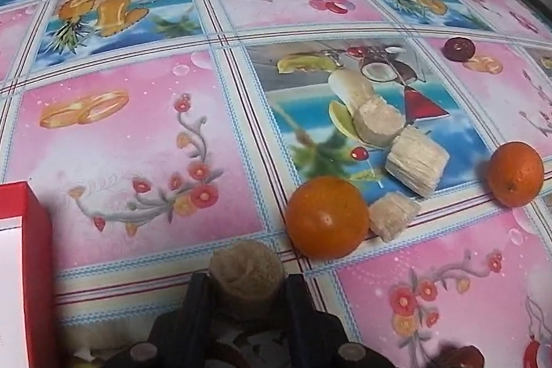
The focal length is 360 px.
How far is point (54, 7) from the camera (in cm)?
25.7
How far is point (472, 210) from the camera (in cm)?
15.4
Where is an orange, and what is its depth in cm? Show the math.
Position in the image: (327, 211)
Edges: (285, 217), (368, 217)
Span in pixels = 368 - 285 = 83 px
Physical span ≈ 3.1 cm
Distance from the camera = focal length * physical span / span in pixels = 360 * 3.1 / 83 = 13.4 cm
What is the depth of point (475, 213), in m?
0.15
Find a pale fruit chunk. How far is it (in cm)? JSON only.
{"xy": [417, 162], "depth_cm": 14.4}
